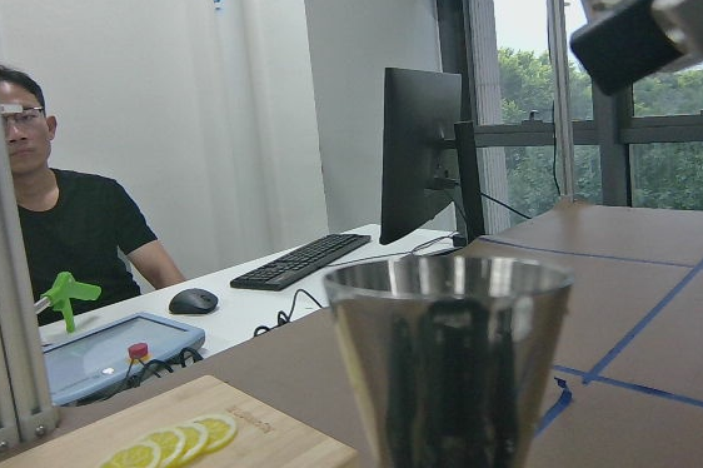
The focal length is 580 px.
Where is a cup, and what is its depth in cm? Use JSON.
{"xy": [464, 406], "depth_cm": 22.7}
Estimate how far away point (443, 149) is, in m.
1.291
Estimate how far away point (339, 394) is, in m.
0.587
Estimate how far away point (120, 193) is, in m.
1.564
